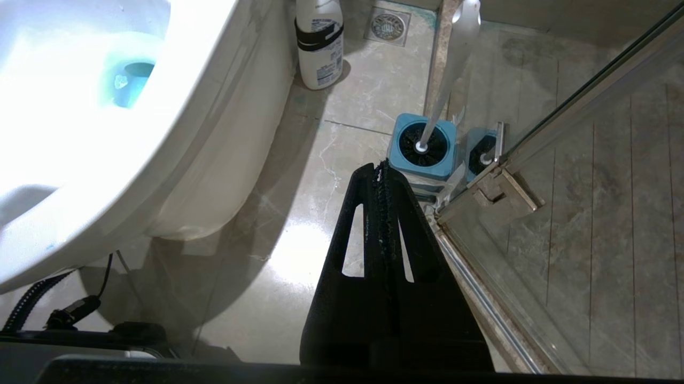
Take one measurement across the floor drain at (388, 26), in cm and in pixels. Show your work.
True size ≈ 9.6 cm
Endpoints: (369, 22), (407, 30)
Size in the image = √((407 - 369)² + (30 - 22)²) = 39 px
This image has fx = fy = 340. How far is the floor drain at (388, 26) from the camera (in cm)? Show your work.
Depth = focal length · true size / size in the image = 340 · 9.6 / 39 = 83.7 cm
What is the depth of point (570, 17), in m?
0.772
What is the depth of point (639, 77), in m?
0.205
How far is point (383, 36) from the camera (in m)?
0.824
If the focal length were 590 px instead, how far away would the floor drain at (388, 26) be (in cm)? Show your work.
Depth = focal length · true size / size in the image = 590 · 9.6 / 39 = 145.2 cm
